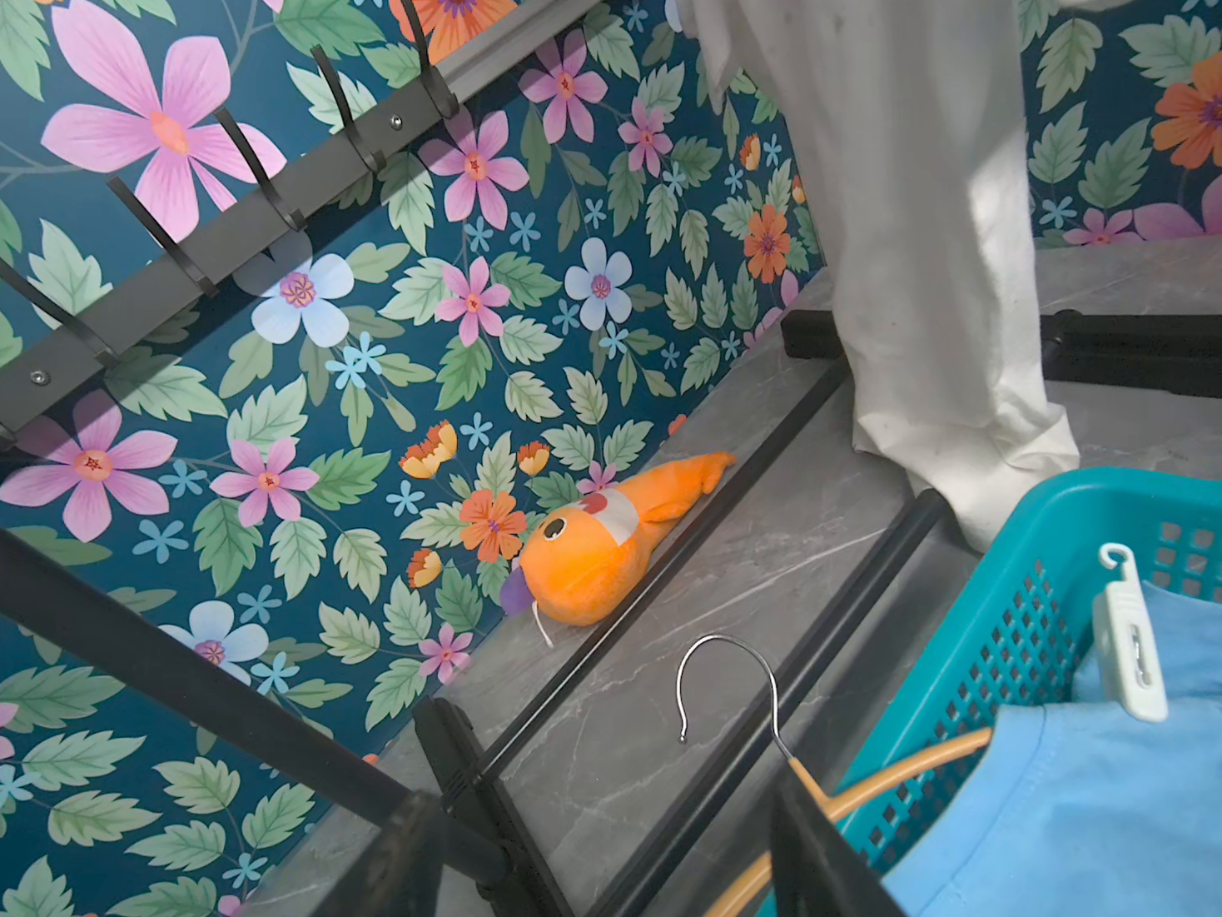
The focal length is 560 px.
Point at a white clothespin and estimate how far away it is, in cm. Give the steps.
Pixel: (1129, 641)
Opposite edges: (1103, 545), (1141, 720)
Size in the image = sqrt((1141 - 1103)^2 + (720 - 545)^2) = 179 px
Actual size ≈ 7.8 cm
Depth = focal length * actual size / size in the image = 560 * 7.8 / 179 = 24.4 cm
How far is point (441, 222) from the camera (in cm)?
50.7
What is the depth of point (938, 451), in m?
0.421
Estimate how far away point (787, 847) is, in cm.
8.4
